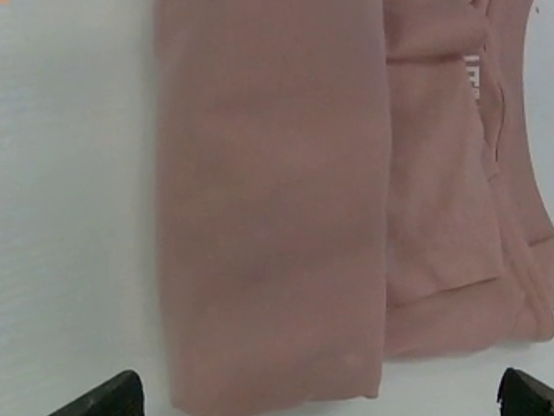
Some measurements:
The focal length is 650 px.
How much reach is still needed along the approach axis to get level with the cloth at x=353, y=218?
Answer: ~0.087 m.
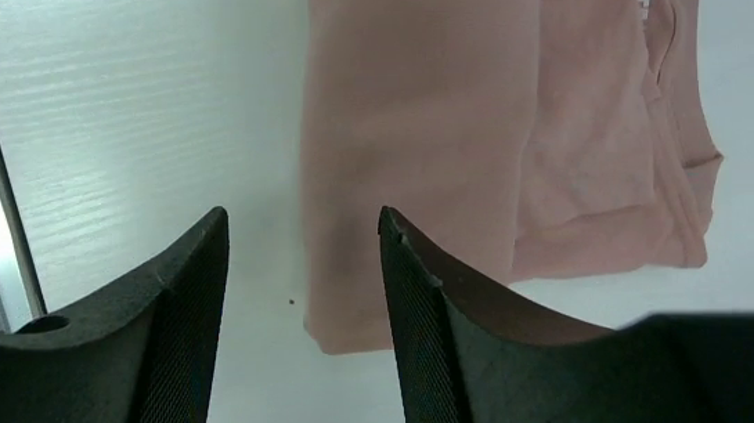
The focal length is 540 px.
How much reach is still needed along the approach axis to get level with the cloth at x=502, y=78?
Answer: ~0.060 m.
